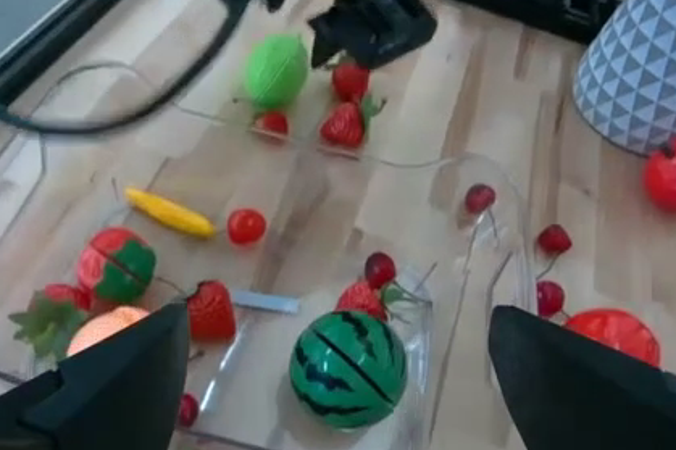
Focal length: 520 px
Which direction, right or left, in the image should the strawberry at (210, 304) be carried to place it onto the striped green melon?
right
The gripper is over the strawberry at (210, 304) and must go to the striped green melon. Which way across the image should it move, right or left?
right
